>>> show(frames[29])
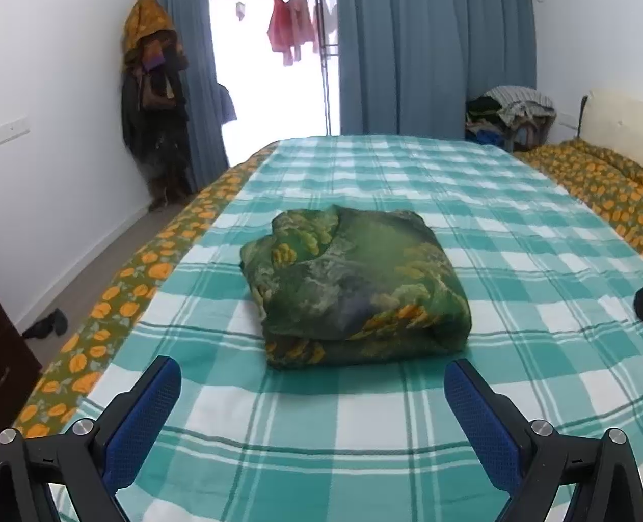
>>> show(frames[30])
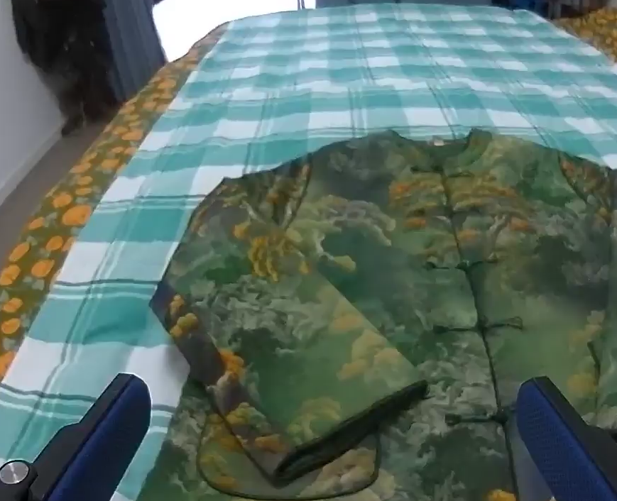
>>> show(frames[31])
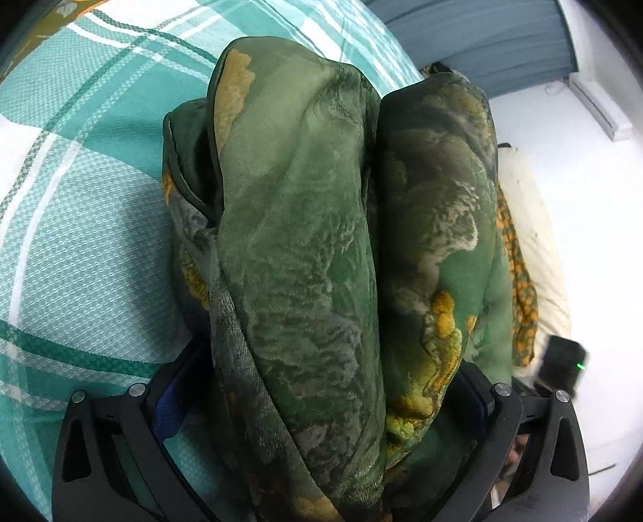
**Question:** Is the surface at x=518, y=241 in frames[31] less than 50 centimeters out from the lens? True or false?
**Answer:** False

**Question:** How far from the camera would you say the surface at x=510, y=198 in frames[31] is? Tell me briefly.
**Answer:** 133 centimeters or so.

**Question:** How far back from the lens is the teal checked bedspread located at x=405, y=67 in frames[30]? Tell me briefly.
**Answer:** The depth is 103 centimeters.

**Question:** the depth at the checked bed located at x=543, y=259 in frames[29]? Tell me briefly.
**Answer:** Around 61 centimeters.

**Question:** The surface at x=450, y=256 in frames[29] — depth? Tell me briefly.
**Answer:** About 62 centimeters.

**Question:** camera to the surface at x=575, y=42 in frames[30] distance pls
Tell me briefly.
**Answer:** Depth: 121 centimeters.

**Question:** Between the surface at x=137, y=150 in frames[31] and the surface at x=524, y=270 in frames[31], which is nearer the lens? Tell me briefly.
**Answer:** The surface at x=137, y=150 in frames[31] is in front.

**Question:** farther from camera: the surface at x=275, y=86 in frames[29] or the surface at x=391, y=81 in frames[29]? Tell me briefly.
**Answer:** My answer is the surface at x=275, y=86 in frames[29].

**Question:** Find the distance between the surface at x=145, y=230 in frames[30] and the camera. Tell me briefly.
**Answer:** That's 62 centimeters.

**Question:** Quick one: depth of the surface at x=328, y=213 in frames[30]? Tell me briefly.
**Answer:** Around 57 centimeters.

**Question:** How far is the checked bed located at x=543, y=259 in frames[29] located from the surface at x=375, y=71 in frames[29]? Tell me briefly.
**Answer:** My estimate is 217 centimeters.

